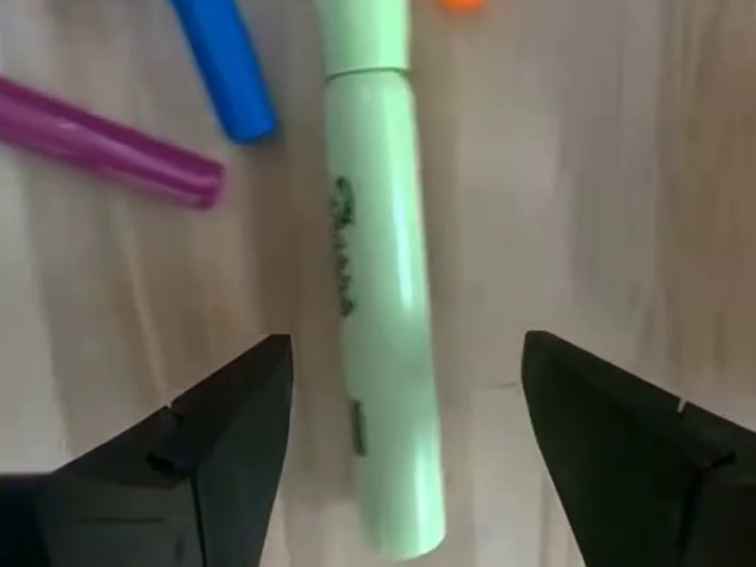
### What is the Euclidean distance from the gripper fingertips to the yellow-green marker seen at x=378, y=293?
16 millimetres

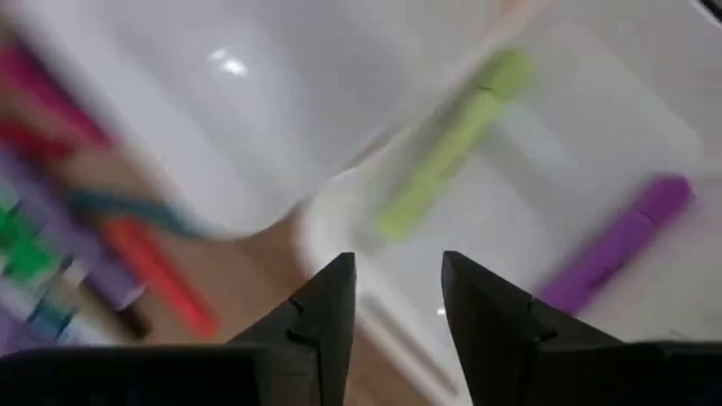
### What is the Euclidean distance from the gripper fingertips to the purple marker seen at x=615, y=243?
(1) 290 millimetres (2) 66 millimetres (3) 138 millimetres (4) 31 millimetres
3

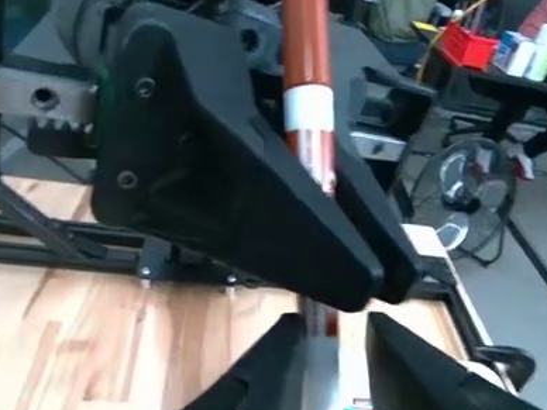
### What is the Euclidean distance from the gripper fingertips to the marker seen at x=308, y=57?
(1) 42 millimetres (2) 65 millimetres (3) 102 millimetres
2

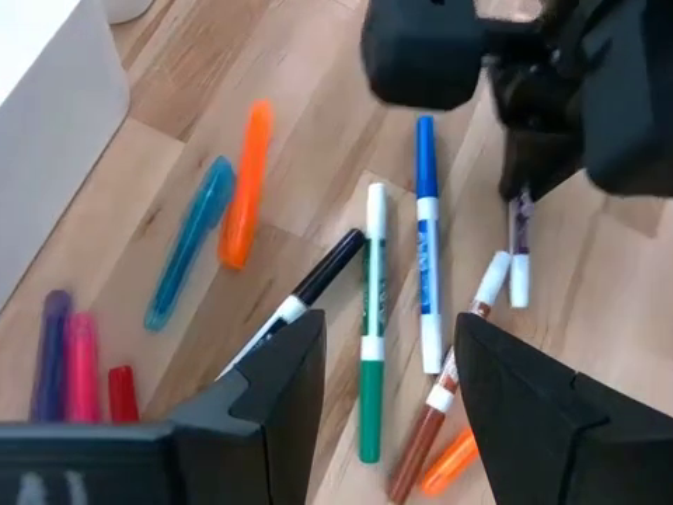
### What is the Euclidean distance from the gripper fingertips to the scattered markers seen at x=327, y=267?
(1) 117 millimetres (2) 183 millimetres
1

